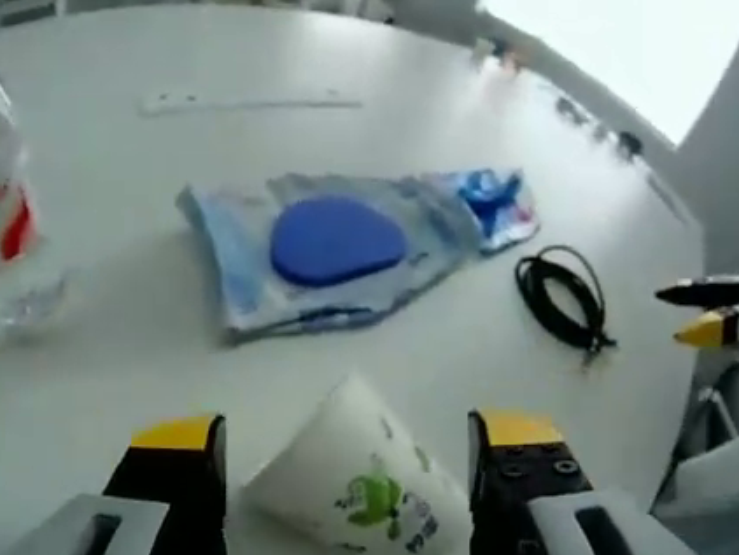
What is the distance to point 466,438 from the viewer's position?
21.3 cm

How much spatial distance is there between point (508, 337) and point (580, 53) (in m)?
2.402

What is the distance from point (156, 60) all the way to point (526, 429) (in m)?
0.575

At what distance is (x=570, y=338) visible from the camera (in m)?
0.299

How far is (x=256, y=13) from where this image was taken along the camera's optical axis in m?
0.691

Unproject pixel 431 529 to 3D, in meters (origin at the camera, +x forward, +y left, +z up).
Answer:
(0.123, -0.027, -0.101)

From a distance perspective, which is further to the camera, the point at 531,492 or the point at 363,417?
the point at 363,417

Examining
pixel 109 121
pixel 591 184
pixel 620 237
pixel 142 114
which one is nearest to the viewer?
pixel 109 121

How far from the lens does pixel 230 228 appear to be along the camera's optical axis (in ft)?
0.752

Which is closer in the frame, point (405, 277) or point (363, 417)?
point (363, 417)

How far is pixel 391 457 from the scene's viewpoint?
13.3cm

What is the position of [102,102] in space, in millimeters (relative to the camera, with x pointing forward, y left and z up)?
(298, 291, 192)

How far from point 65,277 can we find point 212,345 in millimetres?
111

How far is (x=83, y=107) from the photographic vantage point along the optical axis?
0.929ft

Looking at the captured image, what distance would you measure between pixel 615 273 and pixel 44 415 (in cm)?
59.2

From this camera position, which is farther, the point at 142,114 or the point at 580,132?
the point at 580,132

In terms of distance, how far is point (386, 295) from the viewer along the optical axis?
0.255 metres

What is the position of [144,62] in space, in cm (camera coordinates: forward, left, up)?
(38.2, 30.7, 29.8)

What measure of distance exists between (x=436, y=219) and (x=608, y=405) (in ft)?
0.768

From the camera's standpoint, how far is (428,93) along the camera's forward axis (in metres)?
0.605

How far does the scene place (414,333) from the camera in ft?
0.827

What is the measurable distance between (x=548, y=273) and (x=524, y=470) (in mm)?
315

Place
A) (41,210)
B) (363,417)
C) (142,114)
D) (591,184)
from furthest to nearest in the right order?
1. (591,184)
2. (142,114)
3. (41,210)
4. (363,417)
